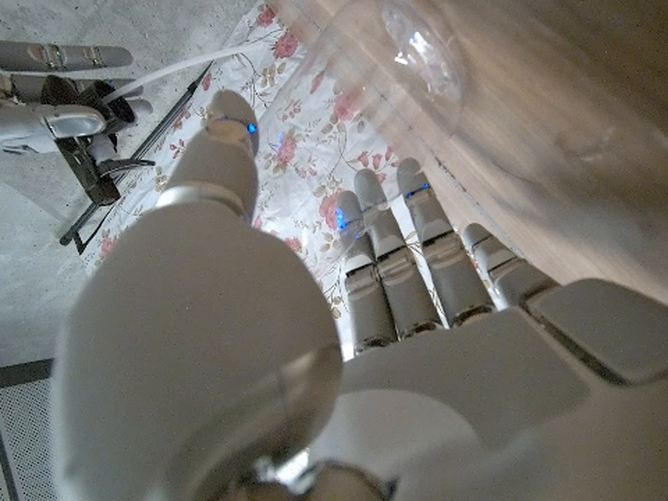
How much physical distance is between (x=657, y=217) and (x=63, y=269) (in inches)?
56.54

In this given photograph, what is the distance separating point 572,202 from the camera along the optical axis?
4.18 inches

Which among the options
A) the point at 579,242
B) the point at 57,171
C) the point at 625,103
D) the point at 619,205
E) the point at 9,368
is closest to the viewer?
the point at 625,103

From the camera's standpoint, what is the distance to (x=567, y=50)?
0.213 feet

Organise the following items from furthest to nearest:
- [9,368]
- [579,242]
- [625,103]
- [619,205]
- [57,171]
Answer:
[9,368] > [57,171] > [579,242] > [619,205] > [625,103]

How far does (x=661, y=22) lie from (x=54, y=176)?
1144 millimetres

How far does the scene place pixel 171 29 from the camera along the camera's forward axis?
2.510 ft

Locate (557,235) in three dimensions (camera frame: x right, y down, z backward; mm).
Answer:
(108, -6, -140)

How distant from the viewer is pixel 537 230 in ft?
0.52

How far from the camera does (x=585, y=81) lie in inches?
2.60

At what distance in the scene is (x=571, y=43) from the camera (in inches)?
2.48

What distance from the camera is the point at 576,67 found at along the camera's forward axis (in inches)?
2.59

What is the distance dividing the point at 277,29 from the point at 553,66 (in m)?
0.78

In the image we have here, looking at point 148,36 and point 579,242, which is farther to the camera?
point 148,36

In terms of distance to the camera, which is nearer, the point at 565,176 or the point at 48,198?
the point at 565,176

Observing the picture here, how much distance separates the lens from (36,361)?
1404mm

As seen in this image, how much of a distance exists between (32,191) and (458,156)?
1095 millimetres

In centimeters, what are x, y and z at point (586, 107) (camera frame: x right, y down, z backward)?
(6.2, -3.2, -7.1)

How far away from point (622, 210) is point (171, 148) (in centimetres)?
91.9

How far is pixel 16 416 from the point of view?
1.23 metres

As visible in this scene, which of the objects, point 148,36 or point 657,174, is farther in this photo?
point 148,36

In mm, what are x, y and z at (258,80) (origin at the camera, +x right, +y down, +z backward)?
(-165, -350, -723)

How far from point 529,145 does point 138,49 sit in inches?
35.82
